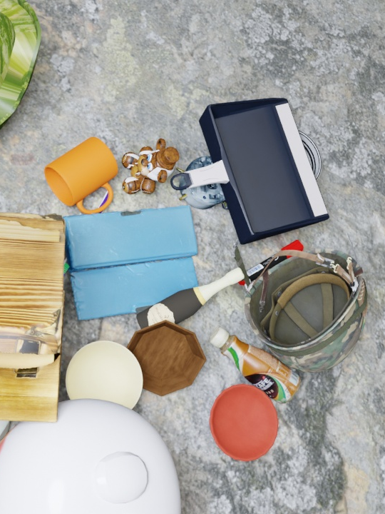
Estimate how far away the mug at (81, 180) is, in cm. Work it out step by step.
Opposite edges: (57, 197), (115, 159)
Actual size ~ 11.6 cm
Size in the image = sqrt((115 - 57)**2 + (197 - 159)**2) = 69 px
Focal length ~ 650 px
Depth = focal length * actual size / size in the image = 650 * 11.6 / 69 = 109.3 cm
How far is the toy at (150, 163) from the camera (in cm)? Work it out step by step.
Opposite edges: (121, 158), (179, 158)
Actual size ~ 9.7 cm
Size in the image = 179 - 121 = 58 px
Depth = focal length * actual size / size in the image = 650 * 9.7 / 58 = 108.7 cm
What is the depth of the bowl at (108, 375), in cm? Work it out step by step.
Opposite edges: (65, 374), (142, 375)
Actual size ~ 11.9 cm
Size in the image = sqrt((142 - 65)**2 + (375 - 374)**2) = 77 px
Depth = focal length * actual size / size in the image = 650 * 11.9 / 77 = 100.5 cm
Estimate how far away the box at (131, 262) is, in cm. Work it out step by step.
Opposite edges: (66, 261), (198, 249)
Actual size ~ 21.9 cm
Size in the image = sqrt((198 - 66)**2 + (261 - 249)**2) = 133 px
Depth = focal length * actual size / size in the image = 650 * 21.9 / 133 = 107.0 cm
